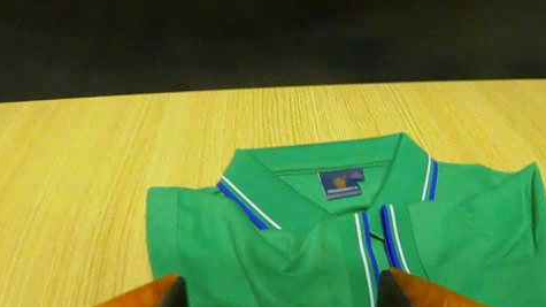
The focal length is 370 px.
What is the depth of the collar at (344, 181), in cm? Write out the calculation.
Actual size: about 14.7 cm
Edges: (225, 194), (435, 172)
Size in pixels = sqrt((435 - 225)^2 + (194 - 172)^2) = 211 px
Distance = focal length * actual size / size in pixels = 370 * 14.7 / 211 = 25.8 cm
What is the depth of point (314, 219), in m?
0.229
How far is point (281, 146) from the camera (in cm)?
28.2
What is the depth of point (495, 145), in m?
0.274
